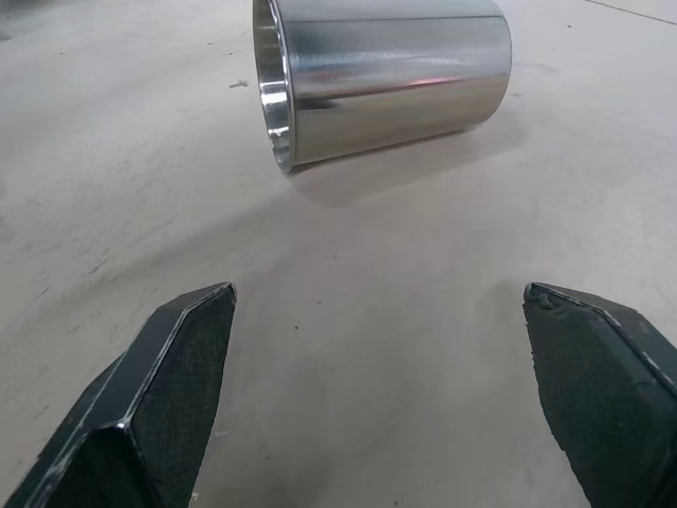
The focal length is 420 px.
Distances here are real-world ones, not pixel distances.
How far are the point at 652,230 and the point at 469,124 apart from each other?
72mm

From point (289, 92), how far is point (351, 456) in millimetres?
100

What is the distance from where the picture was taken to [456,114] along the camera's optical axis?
15.3 cm

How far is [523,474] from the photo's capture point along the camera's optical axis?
0.084 metres

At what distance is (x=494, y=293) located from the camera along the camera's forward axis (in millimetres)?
115

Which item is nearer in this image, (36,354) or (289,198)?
(36,354)

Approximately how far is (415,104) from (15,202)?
146 mm

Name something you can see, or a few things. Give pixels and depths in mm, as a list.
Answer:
- cup [381,74]: 133 mm

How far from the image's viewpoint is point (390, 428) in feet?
0.302

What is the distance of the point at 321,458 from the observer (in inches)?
3.48

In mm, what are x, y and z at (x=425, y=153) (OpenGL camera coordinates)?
(35, 37, -156)

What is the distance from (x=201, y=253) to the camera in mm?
128

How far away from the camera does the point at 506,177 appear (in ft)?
0.481

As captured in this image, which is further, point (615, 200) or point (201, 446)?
point (615, 200)

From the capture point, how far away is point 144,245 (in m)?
0.132

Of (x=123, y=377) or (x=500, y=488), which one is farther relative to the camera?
(x=500, y=488)

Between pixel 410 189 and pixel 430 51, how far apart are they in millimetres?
46

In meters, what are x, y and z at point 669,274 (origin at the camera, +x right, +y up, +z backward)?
(0.095, -0.006, -0.116)
